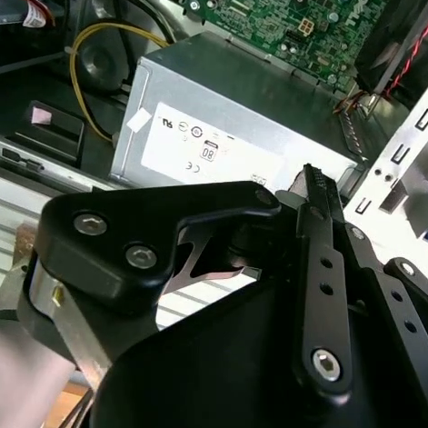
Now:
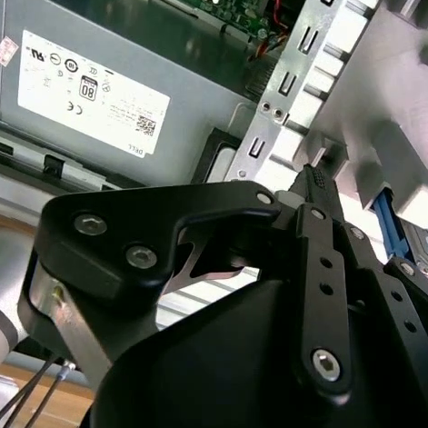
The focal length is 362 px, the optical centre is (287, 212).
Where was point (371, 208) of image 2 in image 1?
[425, 238]
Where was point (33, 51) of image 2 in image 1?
[163, 120]
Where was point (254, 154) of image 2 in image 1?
[360, 211]
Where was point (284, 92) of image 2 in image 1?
[397, 160]
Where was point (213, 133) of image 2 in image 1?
hidden
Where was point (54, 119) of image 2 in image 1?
[173, 176]
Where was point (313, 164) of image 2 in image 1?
hidden
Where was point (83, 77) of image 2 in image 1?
[205, 142]
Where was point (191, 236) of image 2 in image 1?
on the gripper
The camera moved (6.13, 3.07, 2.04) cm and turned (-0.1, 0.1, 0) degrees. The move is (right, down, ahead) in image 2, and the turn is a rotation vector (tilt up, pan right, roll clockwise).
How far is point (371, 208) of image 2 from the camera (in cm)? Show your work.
Match in image 1: (425, 238)
Lens distortion: small
With the camera's turn undone = (425, 238) rotated by (0.1, -0.1, 0) degrees = (424, 237)
Parallax in x = 424 − 371 = 53 px
Pixels from centre = 424 − 287 = 137 px
Depth = (focal length × move right − pixels from centre × move ahead) / parallax = (362 × 6.13 − 137 × 2.04) / 53 = (2219.06 − 279.48) / 53 = 1939.58 / 53 = 36.6 cm
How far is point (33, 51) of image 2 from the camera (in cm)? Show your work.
Match in image 1: (163, 120)
Lens distortion: too large to triangulate
Depth ≈ 18.5 cm
